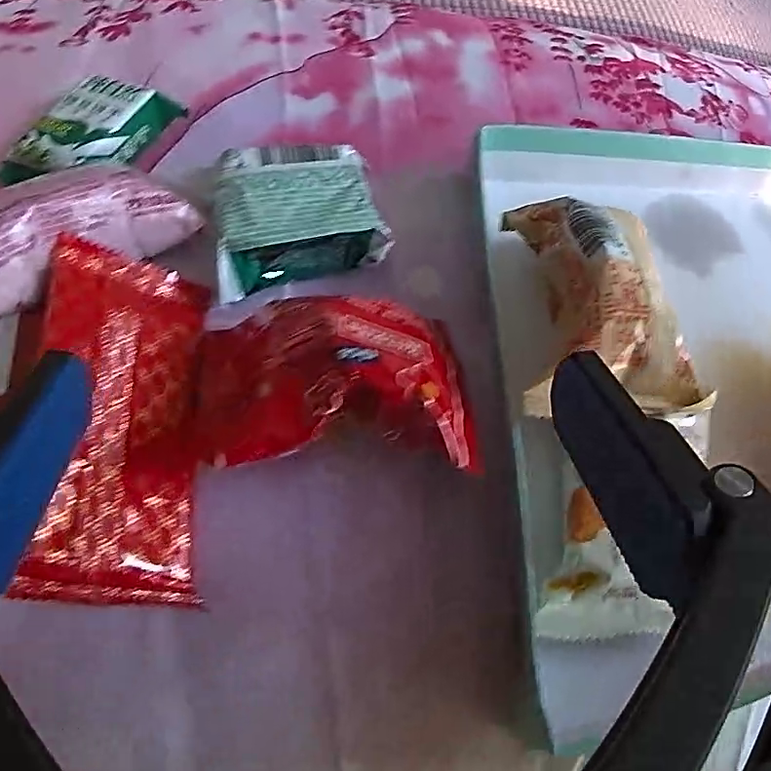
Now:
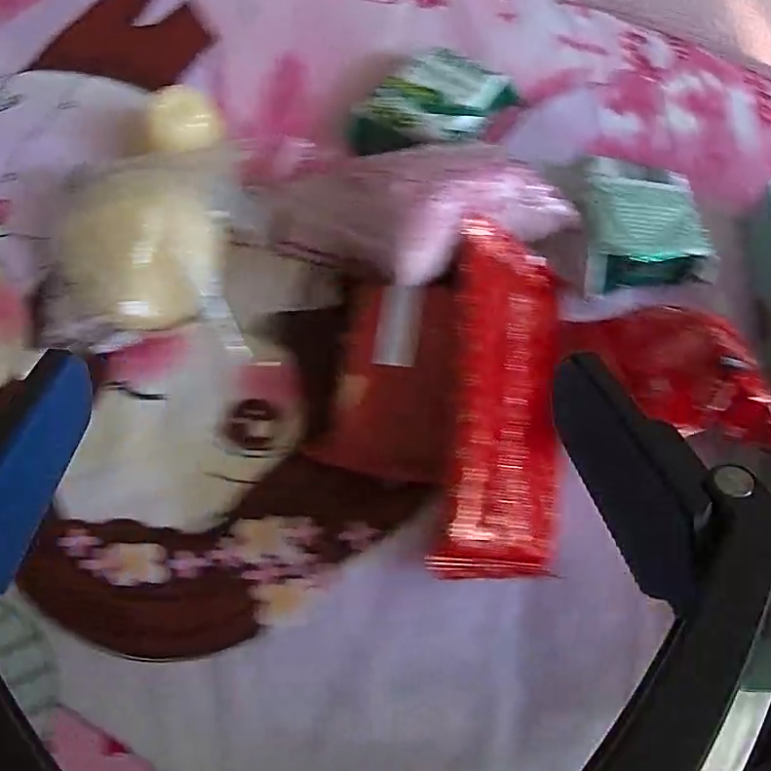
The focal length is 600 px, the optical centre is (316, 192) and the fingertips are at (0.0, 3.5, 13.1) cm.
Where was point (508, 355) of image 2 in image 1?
[103, 373]
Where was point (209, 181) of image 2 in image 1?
out of view
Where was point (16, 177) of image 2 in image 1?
out of view
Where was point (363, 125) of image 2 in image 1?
[13, 169]
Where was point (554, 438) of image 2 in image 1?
[186, 455]
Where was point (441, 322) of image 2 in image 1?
[39, 347]
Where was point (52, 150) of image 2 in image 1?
out of view
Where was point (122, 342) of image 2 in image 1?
out of view
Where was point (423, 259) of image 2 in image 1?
out of view
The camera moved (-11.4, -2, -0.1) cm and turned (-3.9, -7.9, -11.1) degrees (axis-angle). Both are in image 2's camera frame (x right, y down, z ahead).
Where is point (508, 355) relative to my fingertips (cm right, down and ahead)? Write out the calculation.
Match in image 1: (103, 373)
Lens distortion: too large to triangulate
Estimated depth ≈ 17.9 cm
Right of the camera ≈ 6.1 cm
Down from the camera ≈ 5.2 cm
Offset = (right, down, depth) - fingertips = (6.1, 5.2, 17.9) - (0.0, 3.5, 13.1) = (6.1, 1.7, 4.8) cm
Between the fingers? no
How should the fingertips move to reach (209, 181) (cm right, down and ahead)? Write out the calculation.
Match in image 1: out of view, so can't triangulate
Estimated depth ≈ 20.1 cm
Right of the camera = (x - centre x) · depth / focal length = (209 - 316) · 20.1 / 600 = -3.6 cm
Down from the camera = (y - centre y) · depth / focal length = (181 - 192) · 20.1 / 600 = -0.4 cm
Offset = (right, down, depth) - fingertips = (-3.6, -0.4, 20.1) - (0.0, 3.5, 13.1) = (-3.6, -3.9, 7.0) cm
Between the fingers? no
